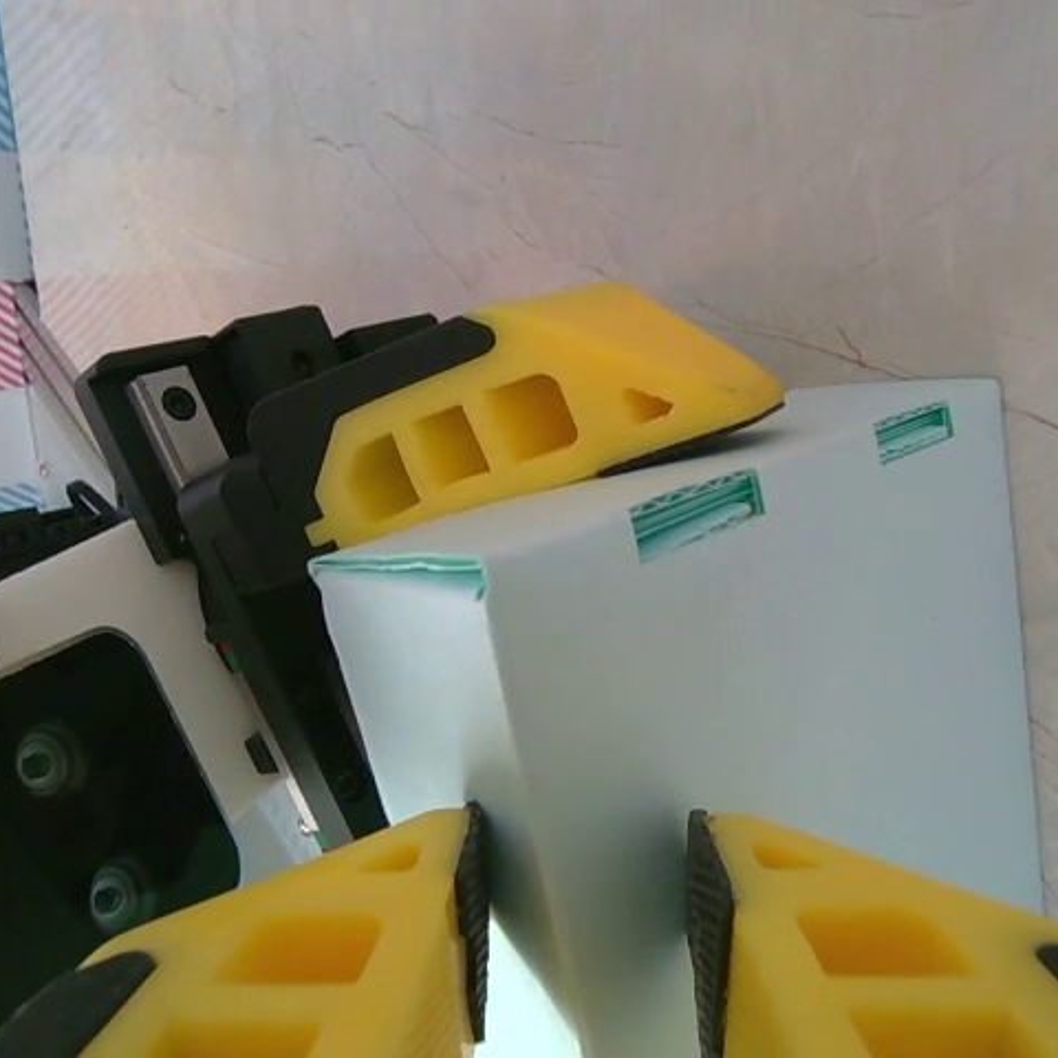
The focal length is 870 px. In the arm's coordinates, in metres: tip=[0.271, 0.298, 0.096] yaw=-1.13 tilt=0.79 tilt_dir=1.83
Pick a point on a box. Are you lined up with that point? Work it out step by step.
Box: at (765, 627)
Where the gripper would land, going straight down: (589, 858)
Error right in the picture ≈ 0.002 m
Error up in the picture ≈ 0.019 m
Picture right, in the arm's axes = (cos(yaw), sin(yaw)) = (cos(-1.13), sin(-1.13)) = (0.427, -0.904)
Picture up, in the arm's axes = (-sin(yaw), cos(yaw)) = (0.904, 0.427)
Move = error right · picture right + error up · picture up = 0.002 · (0.427, -0.904) + 0.019 · (0.904, 0.427) = (0.018, 0.006) m
New position = tip + move = (0.271, 0.298) + (0.018, 0.006) = (0.289, 0.304) m
Length of the move = √(0.018² + 0.006²) = 0.019 m
Lined up (within 0.02 m)? 0.019 < 0.02, so yes
